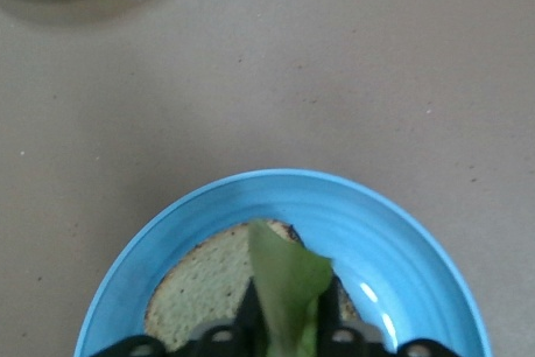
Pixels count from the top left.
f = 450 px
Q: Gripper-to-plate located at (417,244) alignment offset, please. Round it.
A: 6 centimetres right / 0 centimetres up
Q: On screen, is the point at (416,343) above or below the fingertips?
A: below
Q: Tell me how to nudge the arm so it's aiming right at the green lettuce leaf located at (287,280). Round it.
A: 0 centimetres left / 2 centimetres up
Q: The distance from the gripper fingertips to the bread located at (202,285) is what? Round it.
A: ~8 centimetres
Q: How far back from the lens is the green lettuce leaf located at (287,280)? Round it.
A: ~13 centimetres
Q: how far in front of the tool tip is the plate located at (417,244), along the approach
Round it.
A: ~6 centimetres
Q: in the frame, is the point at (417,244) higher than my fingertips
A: yes
